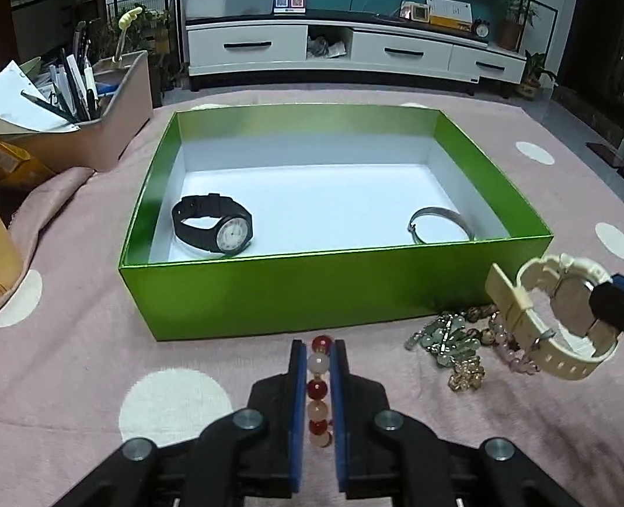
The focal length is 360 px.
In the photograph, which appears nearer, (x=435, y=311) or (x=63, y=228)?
(x=435, y=311)

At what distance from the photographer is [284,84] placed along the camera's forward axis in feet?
5.752

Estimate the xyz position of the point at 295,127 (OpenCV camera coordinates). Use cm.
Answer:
(-1.7, -12.5, 33.9)

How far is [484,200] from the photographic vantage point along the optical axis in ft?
0.948

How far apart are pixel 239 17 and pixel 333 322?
5.705ft

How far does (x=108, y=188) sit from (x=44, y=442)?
0.873 ft

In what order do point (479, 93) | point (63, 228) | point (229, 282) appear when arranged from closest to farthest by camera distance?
point (229, 282) < point (63, 228) < point (479, 93)

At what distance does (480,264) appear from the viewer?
0.212 meters

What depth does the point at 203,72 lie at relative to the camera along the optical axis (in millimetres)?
1602

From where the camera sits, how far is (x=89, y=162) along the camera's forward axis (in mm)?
350

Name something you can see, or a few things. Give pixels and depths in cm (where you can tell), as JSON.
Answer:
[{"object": "pink polka-dot tablecloth", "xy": [83, 344], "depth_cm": 21.1}, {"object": "green box", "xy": [328, 292], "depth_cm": 20.6}, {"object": "thin metal bangle", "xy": [440, 226]}, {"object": "black wristwatch", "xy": [214, 231], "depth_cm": 25.5}]

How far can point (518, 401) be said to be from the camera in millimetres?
198

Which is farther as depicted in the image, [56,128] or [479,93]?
[479,93]

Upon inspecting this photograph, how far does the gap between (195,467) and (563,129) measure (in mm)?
2544

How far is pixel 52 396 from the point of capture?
0.179 m

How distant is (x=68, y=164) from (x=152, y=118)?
0.531ft

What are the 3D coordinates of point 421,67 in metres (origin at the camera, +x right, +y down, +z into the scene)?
(0.611, -1.050, 1.765)

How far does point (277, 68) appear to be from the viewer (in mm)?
1664
